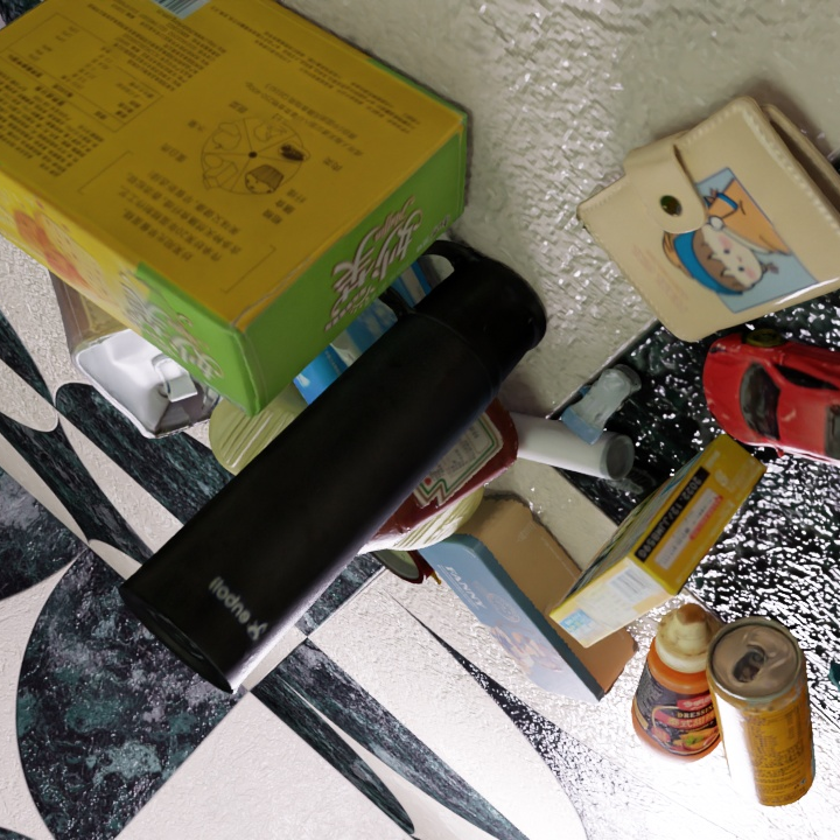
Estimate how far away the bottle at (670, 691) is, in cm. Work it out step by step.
Edge pixels: (687, 602), (687, 760)
Actual size parallel to the image plane ≈ 10.4 cm
Size in the image = 760 - 602 = 158 px
Focal length ≈ 1070 px
Distance from the camera = focal length · actual size / size in the image = 1070 · 10.4 / 158 = 70.4 cm
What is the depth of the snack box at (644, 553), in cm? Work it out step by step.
Edge pixels: (741, 445), (582, 644)
Actual size parallel to the image plane ≈ 13.6 cm
Size in the image = √((741 - 582)² + (644 - 445)²) = 255 px
Distance from the camera = focal length · actual size / size in the image = 1070 · 13.6 / 255 = 57.1 cm
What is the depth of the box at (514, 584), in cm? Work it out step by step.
Edge pixels: (466, 521), (610, 688)
Actual size parallel to the image plane ≈ 16.1 cm
Size in the image = √((610 - 466)² + (688 - 521)²) = 221 px
Distance from the camera = focal length · actual size / size in the image = 1070 · 16.1 / 221 = 78.0 cm
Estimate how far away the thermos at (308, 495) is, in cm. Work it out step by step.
Edge pixels: (513, 270), (170, 647)
Actual size parallel to the image plane ≈ 24.6 cm
Size in the image = √((513 - 170)² + (647 - 270)²) = 510 px
Distance from the camera = focal length · actual size / size in the image = 1070 · 24.6 / 510 = 51.6 cm
